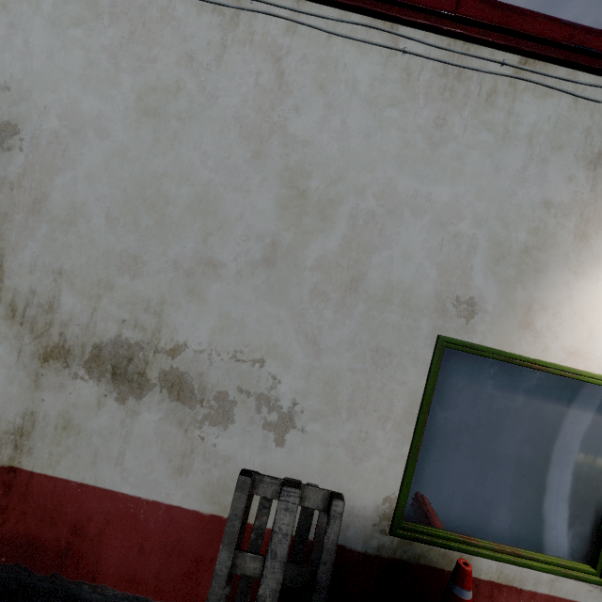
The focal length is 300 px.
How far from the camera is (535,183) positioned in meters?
2.34

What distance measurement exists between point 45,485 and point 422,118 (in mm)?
4048

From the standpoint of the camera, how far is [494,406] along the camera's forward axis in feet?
7.85

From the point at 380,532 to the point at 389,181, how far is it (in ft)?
8.93

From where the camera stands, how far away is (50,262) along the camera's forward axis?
230 centimetres

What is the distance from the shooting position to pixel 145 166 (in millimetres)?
2311

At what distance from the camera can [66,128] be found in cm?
230

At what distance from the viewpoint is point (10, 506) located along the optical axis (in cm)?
230

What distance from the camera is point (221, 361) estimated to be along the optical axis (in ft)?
7.60

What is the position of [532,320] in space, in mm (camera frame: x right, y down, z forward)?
(1804, 150, 2342)

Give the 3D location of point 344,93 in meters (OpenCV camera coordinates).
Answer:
(0.34, -1.60, 2.33)

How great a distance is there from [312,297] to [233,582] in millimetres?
2276

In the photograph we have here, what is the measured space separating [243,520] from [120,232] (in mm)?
2358

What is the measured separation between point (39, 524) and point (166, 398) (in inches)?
53.4

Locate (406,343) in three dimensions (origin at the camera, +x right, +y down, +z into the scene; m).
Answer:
(0.82, 0.33, 2.33)

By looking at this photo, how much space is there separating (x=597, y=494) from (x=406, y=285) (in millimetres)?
2271

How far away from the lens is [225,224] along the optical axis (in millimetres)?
2316

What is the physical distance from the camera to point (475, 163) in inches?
92.0
